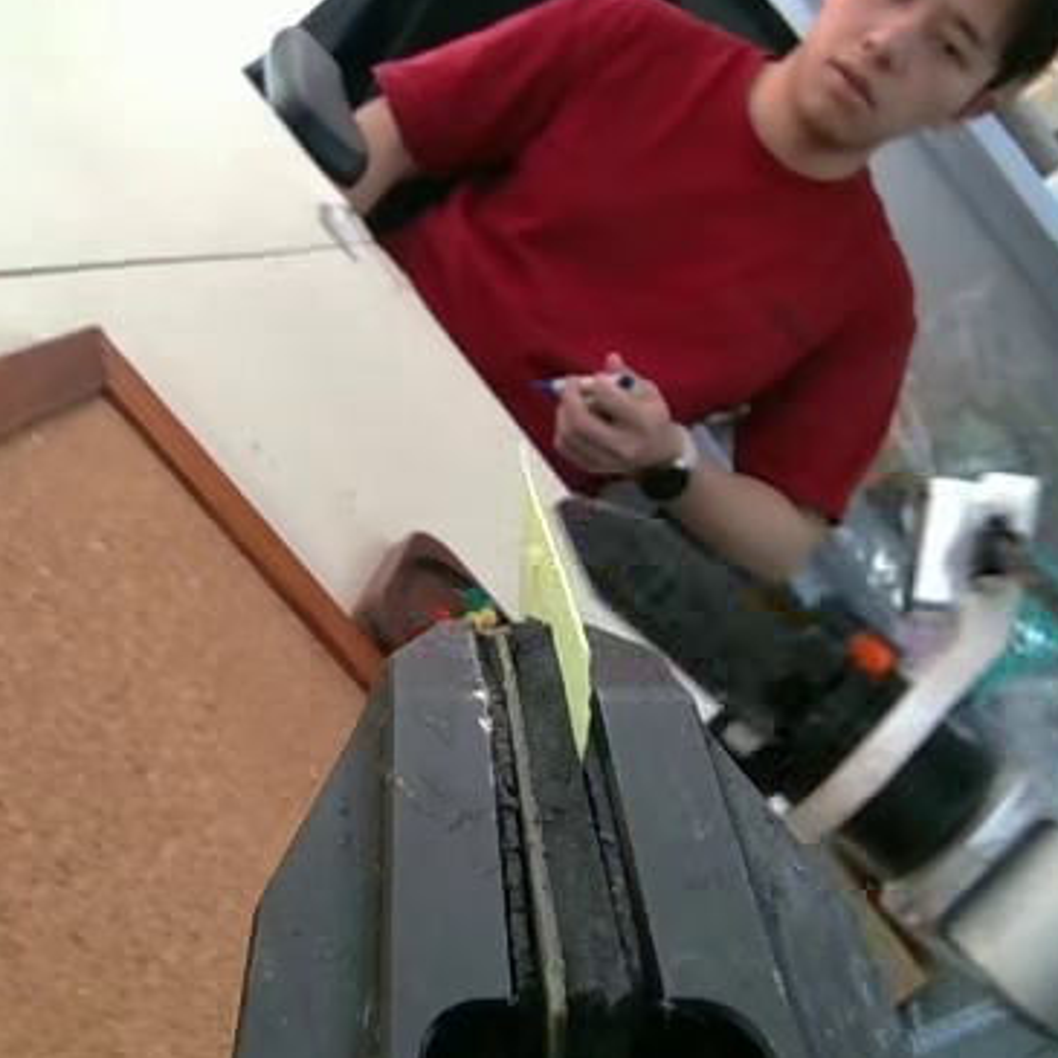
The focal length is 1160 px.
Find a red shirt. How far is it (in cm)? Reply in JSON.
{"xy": [624, 218], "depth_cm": 91.2}
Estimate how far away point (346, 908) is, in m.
0.064
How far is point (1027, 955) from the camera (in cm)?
30.5
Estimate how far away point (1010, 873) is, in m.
0.307
